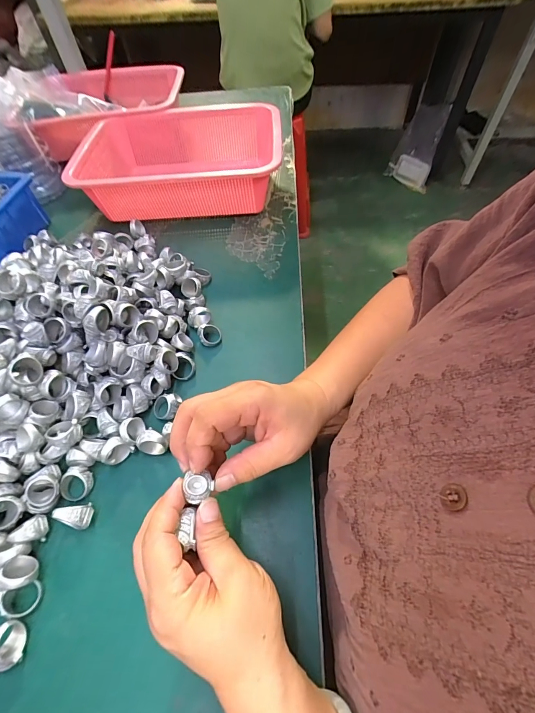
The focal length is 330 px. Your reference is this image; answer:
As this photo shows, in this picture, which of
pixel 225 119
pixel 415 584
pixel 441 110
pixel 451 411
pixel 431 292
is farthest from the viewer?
pixel 441 110

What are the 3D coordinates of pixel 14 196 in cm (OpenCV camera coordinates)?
(-35.4, -22.5, 46.2)

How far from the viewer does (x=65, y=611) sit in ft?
0.82

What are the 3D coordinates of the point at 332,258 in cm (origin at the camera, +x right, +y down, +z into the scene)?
(29.4, -44.7, 149.9)

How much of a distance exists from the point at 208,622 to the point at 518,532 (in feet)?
0.51

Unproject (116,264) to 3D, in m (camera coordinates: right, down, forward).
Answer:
(-0.172, -0.105, 0.375)

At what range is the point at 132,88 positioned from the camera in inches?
27.89

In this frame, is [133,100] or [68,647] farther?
[133,100]

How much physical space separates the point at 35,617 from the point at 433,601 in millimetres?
283

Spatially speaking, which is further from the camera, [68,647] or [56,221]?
[56,221]

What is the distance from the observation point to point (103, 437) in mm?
316

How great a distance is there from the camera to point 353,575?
192mm

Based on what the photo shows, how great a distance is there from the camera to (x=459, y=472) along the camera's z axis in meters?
0.16

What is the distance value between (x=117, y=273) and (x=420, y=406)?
0.34m

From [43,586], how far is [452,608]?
11.45 inches

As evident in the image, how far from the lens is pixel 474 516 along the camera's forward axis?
0.493ft

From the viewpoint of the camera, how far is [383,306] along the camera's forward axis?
341mm

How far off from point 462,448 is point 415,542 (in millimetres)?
52

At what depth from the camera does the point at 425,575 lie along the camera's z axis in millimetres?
152

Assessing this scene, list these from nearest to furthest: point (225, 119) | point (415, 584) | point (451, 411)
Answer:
point (415, 584) → point (451, 411) → point (225, 119)

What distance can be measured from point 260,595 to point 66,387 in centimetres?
25.9

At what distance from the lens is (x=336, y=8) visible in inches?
42.55

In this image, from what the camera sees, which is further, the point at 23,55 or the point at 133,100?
the point at 23,55
